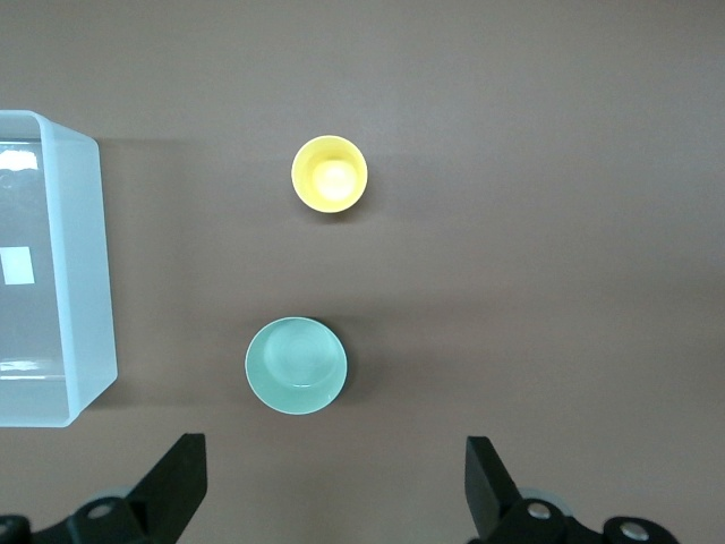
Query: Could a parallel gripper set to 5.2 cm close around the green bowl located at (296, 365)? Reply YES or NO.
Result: NO
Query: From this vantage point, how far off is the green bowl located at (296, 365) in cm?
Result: Approx. 56.6 cm
